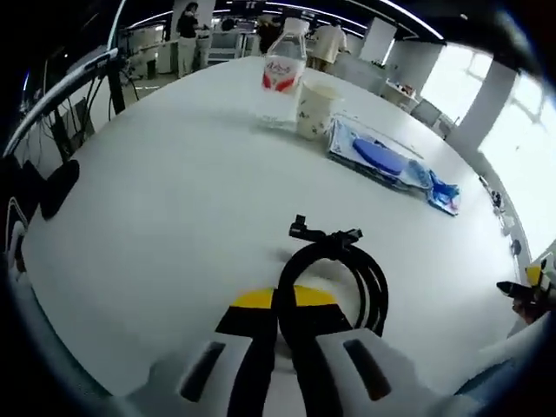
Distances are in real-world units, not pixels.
- spatial distance the point at (302,143) to the point at (307,154): 25 mm
- the point at (302,143) depth beyond the point at (200,258): 127 mm
- the point at (366,142) depth from viewpoint: 296 mm
